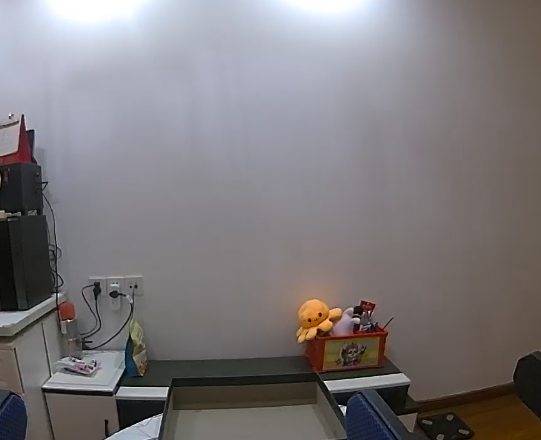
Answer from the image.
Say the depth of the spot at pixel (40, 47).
1.48 m
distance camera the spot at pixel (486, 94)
1.82 m
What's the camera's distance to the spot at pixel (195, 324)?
1.58 m
